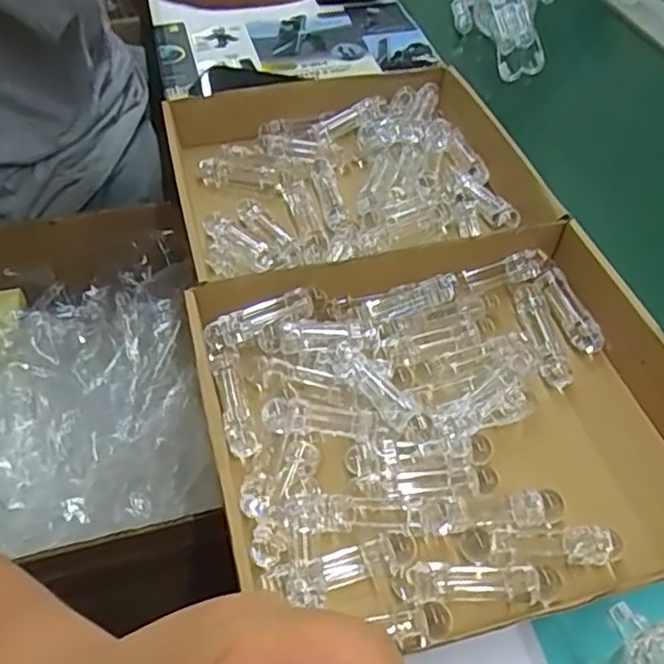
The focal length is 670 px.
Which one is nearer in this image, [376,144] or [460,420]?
[460,420]

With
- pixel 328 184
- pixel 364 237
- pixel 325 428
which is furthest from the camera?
pixel 328 184

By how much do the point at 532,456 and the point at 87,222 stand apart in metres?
0.568

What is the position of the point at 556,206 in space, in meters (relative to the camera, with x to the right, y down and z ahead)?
(0.189, -0.106, 0.567)

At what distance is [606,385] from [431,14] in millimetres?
646

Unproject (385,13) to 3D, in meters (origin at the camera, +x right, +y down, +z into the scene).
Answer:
(0.075, -0.448, 0.956)

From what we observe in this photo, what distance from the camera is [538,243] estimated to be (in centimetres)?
55.6

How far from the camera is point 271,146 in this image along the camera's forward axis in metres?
0.676

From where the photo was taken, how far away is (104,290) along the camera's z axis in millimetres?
830

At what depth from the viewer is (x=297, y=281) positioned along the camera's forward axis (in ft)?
1.672

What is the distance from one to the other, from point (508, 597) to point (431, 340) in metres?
0.194

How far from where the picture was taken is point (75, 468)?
617mm

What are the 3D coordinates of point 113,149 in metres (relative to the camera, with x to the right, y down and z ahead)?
(-0.301, -0.251, 0.930)

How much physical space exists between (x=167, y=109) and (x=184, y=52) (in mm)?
245

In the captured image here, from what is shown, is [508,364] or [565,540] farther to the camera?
[508,364]

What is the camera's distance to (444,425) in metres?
0.448

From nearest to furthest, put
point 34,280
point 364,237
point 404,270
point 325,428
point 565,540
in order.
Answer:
1. point 565,540
2. point 325,428
3. point 404,270
4. point 364,237
5. point 34,280

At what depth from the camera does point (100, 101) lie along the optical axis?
3.020 ft

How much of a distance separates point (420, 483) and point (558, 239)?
0.247 metres

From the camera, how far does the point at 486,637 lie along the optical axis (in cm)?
38.9

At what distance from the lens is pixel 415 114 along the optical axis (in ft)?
2.255

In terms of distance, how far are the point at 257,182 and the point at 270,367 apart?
0.238m

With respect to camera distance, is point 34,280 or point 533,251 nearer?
point 533,251
